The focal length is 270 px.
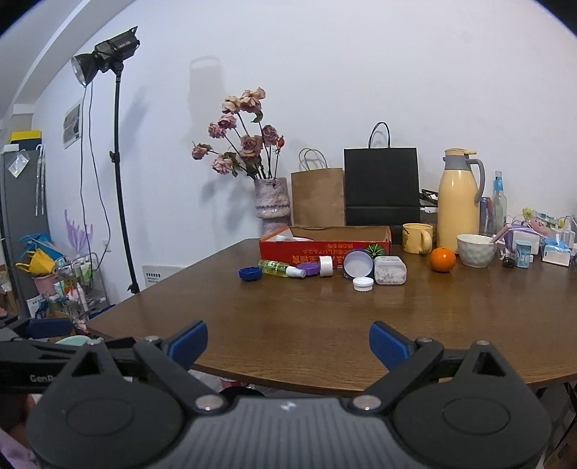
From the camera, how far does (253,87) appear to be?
97.7 cm

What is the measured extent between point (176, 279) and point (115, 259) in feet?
4.193

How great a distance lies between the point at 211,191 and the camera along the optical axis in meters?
1.182

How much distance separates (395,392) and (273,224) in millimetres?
967

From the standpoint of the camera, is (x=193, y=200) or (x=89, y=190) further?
(x=89, y=190)

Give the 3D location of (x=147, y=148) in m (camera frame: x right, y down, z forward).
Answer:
(-0.785, -0.616, 1.235)

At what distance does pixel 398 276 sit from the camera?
51.6 centimetres

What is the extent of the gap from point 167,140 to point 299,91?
2.358 feet

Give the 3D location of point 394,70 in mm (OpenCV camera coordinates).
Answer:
(402, -730, 783)

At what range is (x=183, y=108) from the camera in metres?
1.104

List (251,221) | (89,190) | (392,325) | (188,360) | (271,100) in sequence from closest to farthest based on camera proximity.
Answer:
(188,360) < (392,325) < (271,100) < (251,221) < (89,190)

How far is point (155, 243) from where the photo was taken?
1388mm

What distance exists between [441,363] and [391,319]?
1.115ft

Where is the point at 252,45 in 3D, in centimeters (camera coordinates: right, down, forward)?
(-16.8, -96.7, 91.4)

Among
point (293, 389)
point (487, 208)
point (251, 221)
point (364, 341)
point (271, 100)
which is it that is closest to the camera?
point (293, 389)

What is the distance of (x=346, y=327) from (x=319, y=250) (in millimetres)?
290

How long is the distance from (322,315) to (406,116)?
0.836m

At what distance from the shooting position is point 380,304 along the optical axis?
0.449m

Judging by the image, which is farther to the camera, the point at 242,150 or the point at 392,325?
the point at 242,150

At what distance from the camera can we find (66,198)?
5.375 ft

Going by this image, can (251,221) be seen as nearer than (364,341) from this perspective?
No

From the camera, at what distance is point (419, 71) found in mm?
751

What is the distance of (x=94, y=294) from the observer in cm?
169.8
